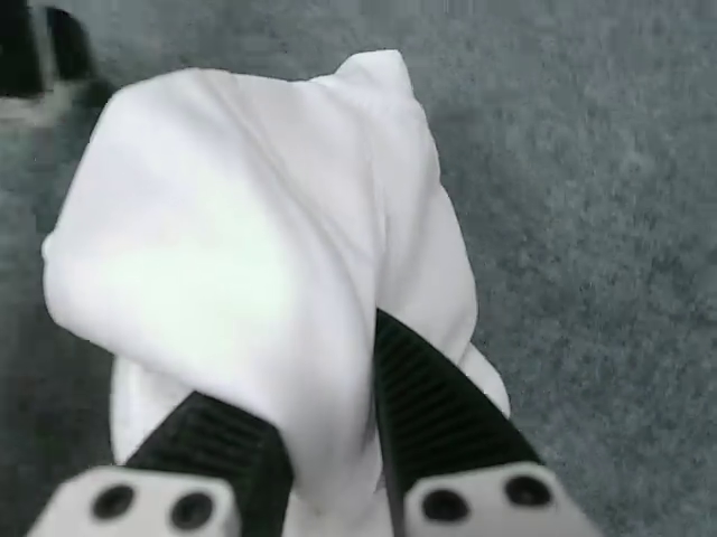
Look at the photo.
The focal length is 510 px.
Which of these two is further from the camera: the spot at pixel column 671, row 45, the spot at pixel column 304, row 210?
spot at pixel column 671, row 45
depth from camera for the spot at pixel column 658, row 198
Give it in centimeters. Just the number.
24.8
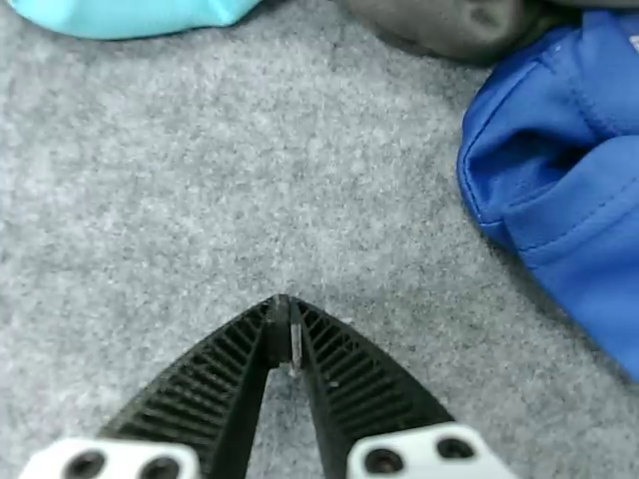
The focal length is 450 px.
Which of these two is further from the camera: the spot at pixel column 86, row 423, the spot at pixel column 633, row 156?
spot at pixel column 86, row 423
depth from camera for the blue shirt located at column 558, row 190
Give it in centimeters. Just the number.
11.0
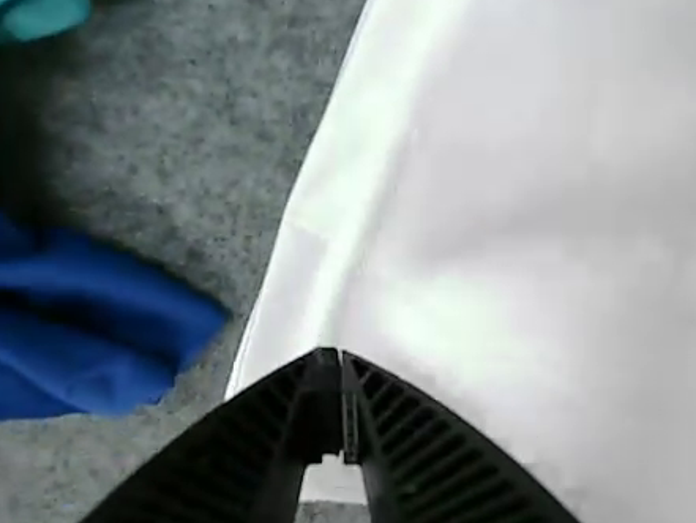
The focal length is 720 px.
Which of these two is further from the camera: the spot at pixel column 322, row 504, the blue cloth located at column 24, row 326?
spot at pixel column 322, row 504
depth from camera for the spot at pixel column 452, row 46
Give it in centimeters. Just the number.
14.5
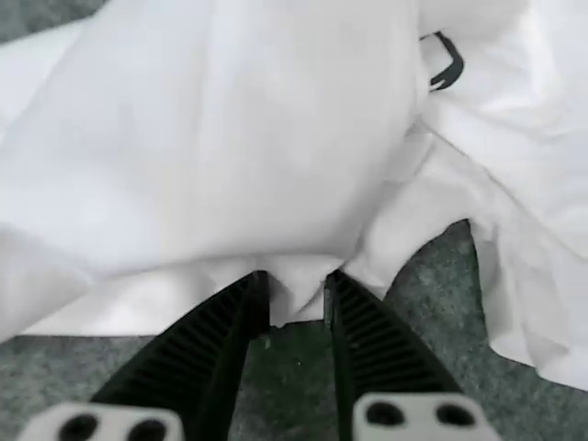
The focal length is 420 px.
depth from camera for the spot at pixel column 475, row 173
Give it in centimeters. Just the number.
14.0
